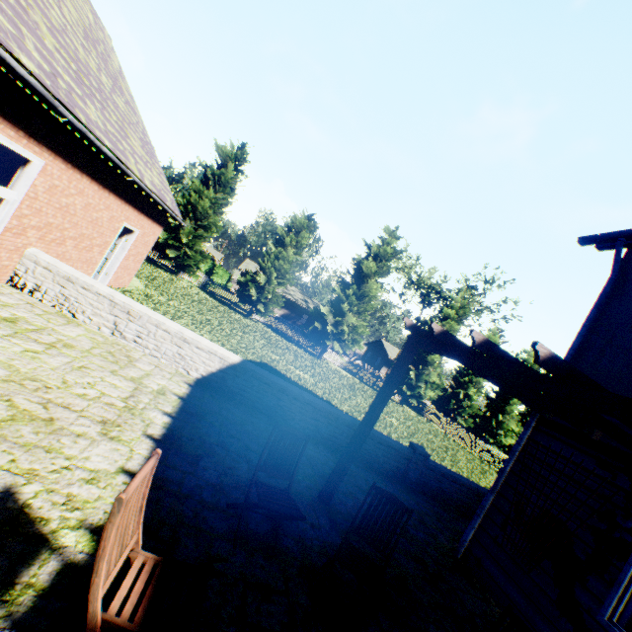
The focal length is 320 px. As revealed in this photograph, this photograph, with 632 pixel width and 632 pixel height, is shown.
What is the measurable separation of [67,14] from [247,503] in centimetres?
1046

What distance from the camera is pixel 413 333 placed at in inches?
200

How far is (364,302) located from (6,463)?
2652 cm

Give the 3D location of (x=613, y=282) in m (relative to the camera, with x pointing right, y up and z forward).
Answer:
(5.72, 0.64, 6.07)

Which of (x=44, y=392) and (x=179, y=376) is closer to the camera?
(x=44, y=392)

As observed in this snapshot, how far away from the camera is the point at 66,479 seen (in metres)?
2.87

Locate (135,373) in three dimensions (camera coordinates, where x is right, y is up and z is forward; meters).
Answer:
(-3.19, -1.02, 5.59)

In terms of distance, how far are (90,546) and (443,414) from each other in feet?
116

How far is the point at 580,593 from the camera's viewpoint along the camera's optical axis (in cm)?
426

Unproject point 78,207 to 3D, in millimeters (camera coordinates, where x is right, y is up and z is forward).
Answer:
(-5161, 2350, 6867)

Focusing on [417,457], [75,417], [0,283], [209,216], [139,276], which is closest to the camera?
[75,417]

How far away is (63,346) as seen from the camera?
510cm

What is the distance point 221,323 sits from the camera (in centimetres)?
1594

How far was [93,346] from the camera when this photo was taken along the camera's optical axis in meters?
5.69

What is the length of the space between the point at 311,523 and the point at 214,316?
14.0m

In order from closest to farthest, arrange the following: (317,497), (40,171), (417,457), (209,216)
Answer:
(317,497), (40,171), (417,457), (209,216)

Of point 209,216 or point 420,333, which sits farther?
point 209,216

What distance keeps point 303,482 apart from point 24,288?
6.49 meters

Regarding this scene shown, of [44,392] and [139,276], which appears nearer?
[44,392]

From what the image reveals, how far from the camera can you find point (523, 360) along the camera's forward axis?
34.4 meters

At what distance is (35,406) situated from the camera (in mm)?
3506

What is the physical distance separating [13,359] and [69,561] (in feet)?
9.92

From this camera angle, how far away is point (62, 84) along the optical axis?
5.00 m
